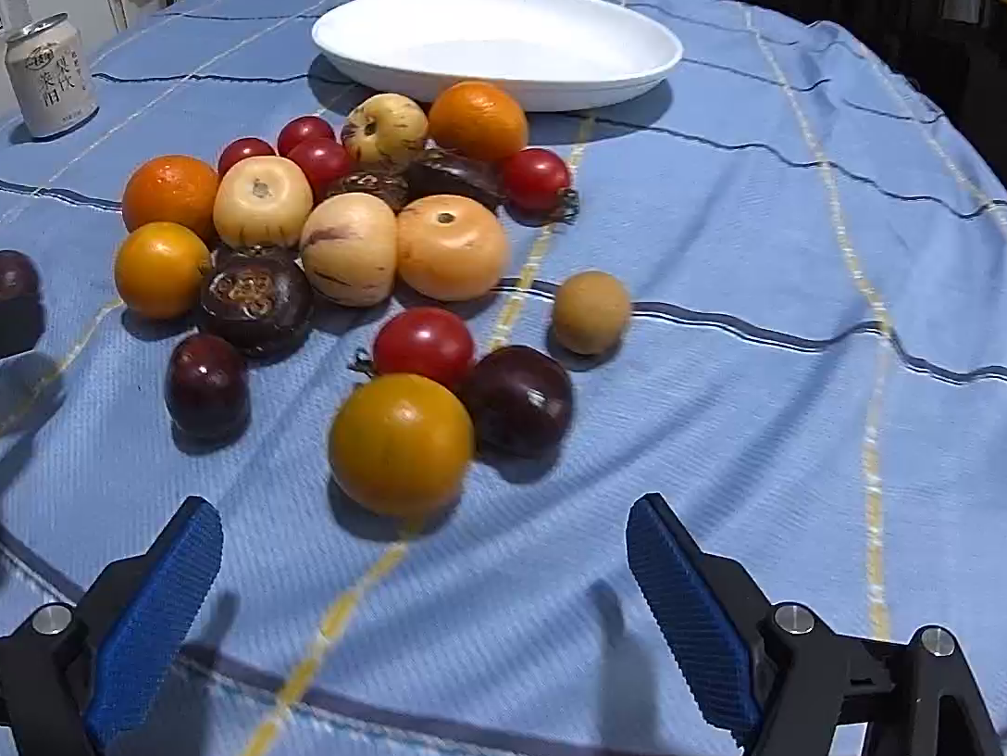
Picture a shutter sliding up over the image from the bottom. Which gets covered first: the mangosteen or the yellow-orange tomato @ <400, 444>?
the yellow-orange tomato

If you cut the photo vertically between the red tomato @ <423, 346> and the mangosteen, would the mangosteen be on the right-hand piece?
no

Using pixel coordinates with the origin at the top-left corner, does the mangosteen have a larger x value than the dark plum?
no

